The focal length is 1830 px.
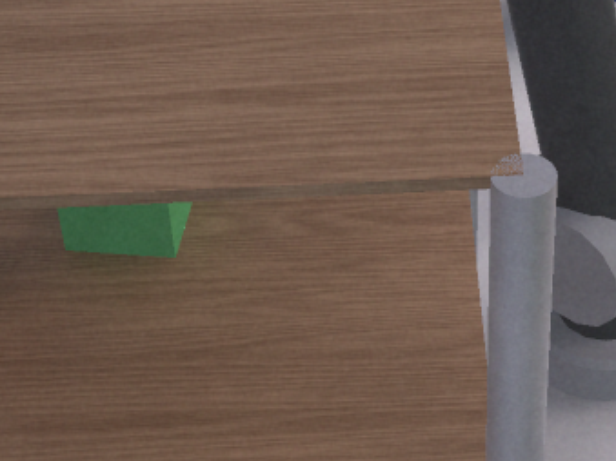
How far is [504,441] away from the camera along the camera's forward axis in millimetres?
646

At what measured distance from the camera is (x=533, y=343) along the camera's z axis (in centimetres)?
61.1

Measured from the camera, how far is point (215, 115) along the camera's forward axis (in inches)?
23.67

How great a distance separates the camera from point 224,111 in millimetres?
602

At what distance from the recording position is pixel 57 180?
0.582 meters

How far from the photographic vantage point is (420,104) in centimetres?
60.0

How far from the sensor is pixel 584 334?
42.58 inches
